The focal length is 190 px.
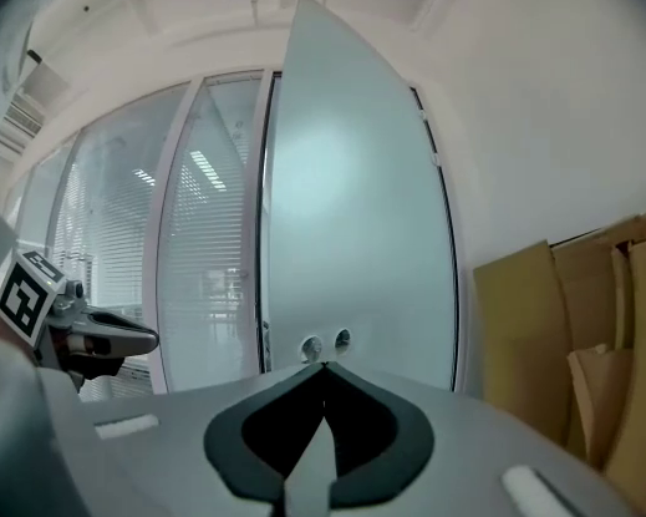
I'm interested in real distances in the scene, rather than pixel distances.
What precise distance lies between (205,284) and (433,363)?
0.992 metres

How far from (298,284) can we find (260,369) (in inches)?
13.66

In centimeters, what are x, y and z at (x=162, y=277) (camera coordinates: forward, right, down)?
(62.0, -64.1, 6.5)

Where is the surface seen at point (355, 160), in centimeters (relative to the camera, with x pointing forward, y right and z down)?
(77.7, 14.0, -43.5)

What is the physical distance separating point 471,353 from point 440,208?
68.6cm

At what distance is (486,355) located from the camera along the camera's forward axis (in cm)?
46.6

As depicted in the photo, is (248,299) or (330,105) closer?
(248,299)

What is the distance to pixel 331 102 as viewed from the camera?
82.1 centimetres

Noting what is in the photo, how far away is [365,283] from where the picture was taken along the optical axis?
0.701 m

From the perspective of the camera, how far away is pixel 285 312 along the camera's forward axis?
2.173ft

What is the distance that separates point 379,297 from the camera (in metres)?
0.697

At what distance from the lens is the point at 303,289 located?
2.230 feet

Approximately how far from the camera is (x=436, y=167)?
2.668 ft

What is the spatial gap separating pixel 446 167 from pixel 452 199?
0.588 feet

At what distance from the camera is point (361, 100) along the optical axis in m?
0.841

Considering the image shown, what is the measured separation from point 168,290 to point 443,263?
1.152 metres

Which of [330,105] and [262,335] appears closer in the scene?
[262,335]

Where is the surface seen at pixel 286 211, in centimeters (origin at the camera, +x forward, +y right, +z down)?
(71.8, -14.0, -18.4)

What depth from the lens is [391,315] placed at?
0.691 m

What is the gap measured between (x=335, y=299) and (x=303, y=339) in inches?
7.53
